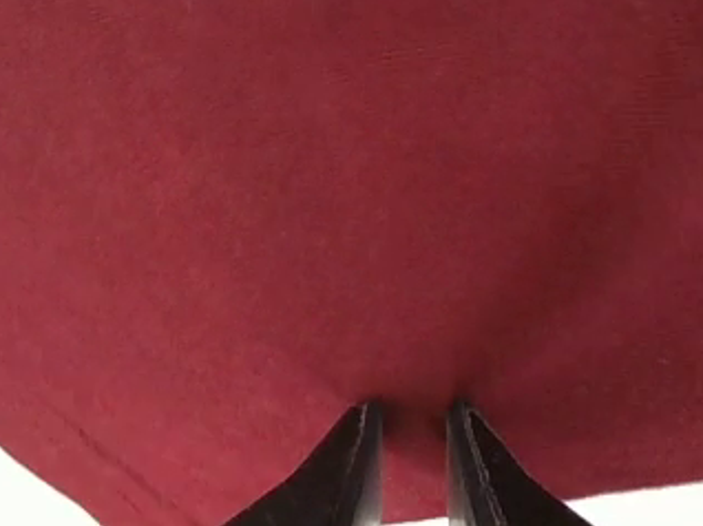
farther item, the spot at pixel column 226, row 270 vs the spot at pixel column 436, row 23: The spot at pixel column 226, row 270.
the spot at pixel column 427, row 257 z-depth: 12.8 centimetres.
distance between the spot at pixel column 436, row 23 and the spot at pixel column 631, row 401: 6.7 centimetres.
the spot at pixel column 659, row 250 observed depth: 11.7 centimetres.
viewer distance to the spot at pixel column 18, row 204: 14.3 centimetres.
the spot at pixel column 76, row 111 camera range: 12.9 centimetres.
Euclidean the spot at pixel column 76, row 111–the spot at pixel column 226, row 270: 3.2 centimetres.
